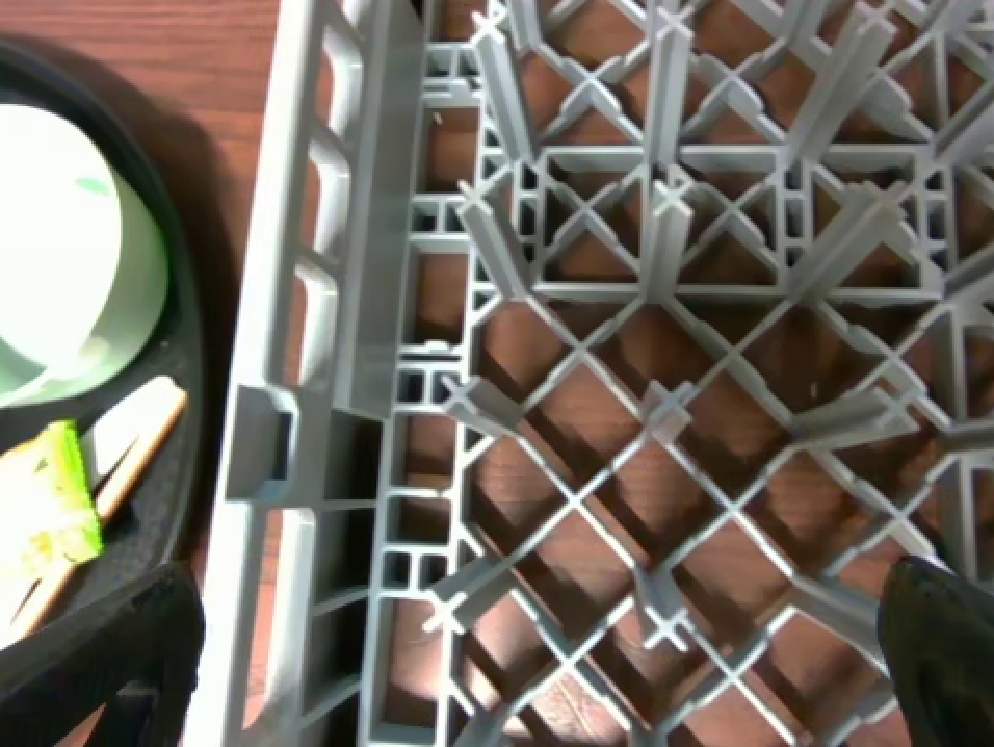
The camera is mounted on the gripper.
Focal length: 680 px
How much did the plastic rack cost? Can't tell from the photo
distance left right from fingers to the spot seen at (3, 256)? 23.0 cm left
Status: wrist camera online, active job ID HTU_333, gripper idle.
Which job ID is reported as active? HTU_333
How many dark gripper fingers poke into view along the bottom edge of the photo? Two
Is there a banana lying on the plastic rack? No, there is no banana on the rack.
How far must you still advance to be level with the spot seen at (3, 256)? 20.7 cm
